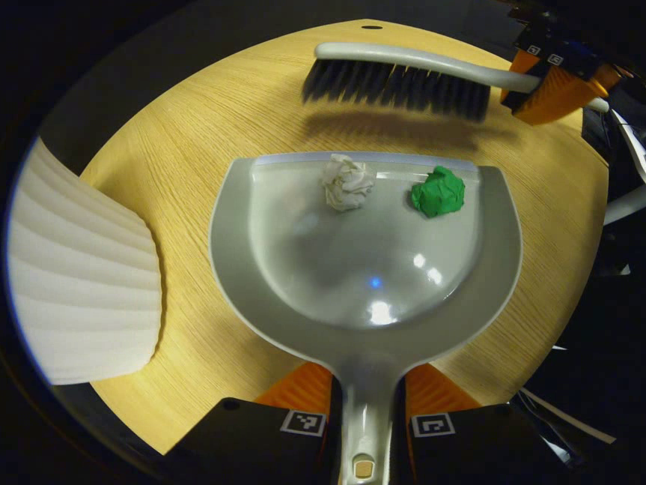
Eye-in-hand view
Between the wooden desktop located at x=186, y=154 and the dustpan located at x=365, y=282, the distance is 0.25 m.
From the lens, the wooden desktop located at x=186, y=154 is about 0.23 m away.
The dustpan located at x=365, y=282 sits 0.16 m from the camera.
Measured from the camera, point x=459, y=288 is 0.14 m away.
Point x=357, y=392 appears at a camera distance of 0.09 m.
